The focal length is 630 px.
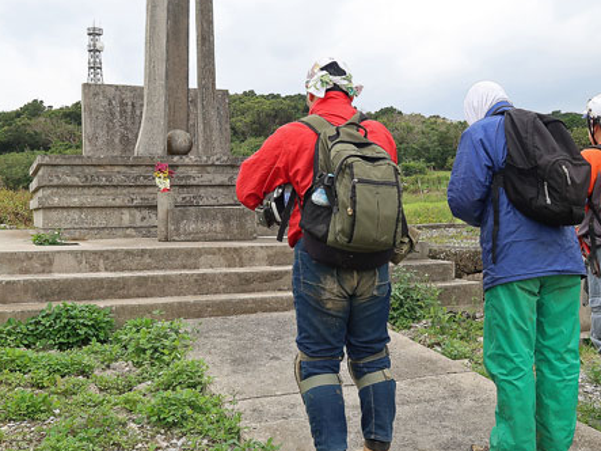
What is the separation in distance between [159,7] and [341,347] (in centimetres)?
781

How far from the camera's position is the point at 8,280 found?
5.60 metres

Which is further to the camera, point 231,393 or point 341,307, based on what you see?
point 231,393

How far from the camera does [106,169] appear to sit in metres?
8.12

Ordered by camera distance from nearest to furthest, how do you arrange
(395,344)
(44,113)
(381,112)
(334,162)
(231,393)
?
(334,162) → (231,393) → (395,344) → (44,113) → (381,112)

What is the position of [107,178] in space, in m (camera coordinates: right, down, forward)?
(-2.43, -0.60, 8.10)

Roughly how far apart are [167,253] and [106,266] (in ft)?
1.97

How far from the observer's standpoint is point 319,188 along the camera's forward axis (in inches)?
96.1

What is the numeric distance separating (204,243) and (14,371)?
9.99 feet

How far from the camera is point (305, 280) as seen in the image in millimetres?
2498

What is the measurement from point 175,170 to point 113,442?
5.12 metres

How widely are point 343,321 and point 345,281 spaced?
0.56 feet

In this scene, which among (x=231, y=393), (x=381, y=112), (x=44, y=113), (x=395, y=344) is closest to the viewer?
(x=231, y=393)

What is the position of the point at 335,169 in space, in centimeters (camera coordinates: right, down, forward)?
(14, -21, 238)

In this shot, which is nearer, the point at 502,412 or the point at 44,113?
the point at 502,412

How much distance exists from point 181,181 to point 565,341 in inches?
235

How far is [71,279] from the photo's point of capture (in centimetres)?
578

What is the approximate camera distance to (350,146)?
244cm

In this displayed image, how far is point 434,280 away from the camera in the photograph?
7.20 m

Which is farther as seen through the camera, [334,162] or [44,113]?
[44,113]

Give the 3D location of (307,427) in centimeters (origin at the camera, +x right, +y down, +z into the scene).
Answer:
(4, 103, 327)

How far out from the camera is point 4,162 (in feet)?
93.9

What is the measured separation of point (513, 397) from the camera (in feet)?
8.67
